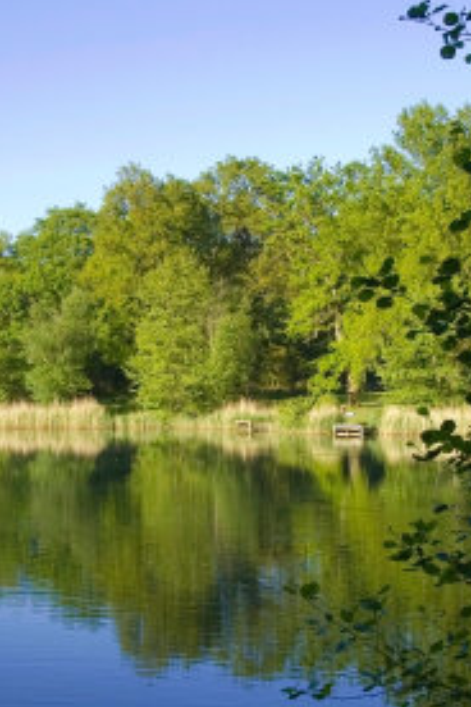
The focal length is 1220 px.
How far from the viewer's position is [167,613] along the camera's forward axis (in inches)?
804

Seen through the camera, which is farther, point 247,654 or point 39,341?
point 39,341

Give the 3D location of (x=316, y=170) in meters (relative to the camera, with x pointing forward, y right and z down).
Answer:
(81.73, 5.24, -11.83)

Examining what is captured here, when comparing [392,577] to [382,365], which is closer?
[392,577]

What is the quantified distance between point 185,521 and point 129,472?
15.6 metres

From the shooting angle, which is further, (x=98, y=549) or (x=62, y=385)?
(x=62, y=385)

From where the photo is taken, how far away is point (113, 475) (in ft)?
150

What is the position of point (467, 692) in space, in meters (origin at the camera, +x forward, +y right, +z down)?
(5.86, 1.13, 1.65)

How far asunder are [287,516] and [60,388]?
45.4m

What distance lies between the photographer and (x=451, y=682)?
617cm

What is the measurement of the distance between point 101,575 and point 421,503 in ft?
42.8

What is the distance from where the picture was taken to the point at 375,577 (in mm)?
22728

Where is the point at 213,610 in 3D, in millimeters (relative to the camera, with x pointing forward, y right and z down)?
(20486, -368, 4375)

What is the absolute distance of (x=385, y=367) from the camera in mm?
68149

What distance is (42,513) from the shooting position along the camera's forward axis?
3363cm

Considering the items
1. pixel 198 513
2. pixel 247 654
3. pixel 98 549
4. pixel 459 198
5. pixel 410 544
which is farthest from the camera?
pixel 459 198

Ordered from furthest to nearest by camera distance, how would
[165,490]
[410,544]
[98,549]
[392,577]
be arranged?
[165,490] > [98,549] > [392,577] > [410,544]

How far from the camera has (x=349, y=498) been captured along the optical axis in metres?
36.1

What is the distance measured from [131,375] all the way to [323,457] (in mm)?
25662

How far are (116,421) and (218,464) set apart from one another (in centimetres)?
2568

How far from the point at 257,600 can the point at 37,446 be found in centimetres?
4172

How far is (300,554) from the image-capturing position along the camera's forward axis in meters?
25.8

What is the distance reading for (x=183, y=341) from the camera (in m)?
72.5
